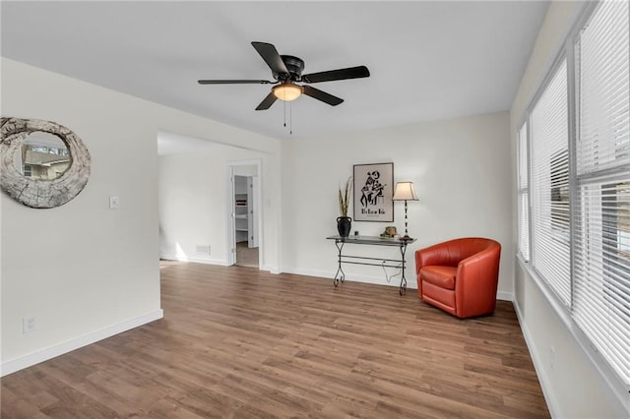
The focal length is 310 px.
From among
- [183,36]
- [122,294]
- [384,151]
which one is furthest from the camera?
[384,151]

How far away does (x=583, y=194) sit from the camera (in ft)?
4.53

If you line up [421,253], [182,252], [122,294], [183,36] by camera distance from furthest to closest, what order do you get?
[182,252] > [421,253] > [122,294] > [183,36]

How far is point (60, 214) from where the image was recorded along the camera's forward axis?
2.73 meters

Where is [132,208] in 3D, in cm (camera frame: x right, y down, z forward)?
(-192, -2, 330)

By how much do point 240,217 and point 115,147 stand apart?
20.3 feet

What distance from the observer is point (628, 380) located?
0.95 m

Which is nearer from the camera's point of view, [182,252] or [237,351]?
[237,351]

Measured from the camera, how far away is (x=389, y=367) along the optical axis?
7.97 ft

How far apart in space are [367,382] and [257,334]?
1247 millimetres

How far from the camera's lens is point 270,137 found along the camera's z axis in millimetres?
5438

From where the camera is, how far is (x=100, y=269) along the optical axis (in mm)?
3025

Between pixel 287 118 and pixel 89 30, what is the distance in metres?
2.40

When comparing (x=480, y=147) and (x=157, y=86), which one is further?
(x=480, y=147)

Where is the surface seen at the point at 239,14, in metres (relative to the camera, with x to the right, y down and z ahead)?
(-0.45, -1.17, 1.89)

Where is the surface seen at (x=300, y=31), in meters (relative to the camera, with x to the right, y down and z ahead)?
(-0.09, -1.18, 2.09)

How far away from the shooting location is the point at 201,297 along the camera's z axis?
4.28 metres

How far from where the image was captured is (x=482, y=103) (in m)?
3.66

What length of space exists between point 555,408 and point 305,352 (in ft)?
5.60

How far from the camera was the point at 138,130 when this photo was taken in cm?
336

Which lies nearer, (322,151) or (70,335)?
(70,335)

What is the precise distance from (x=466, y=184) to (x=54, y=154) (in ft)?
14.9

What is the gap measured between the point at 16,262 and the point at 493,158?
5051mm
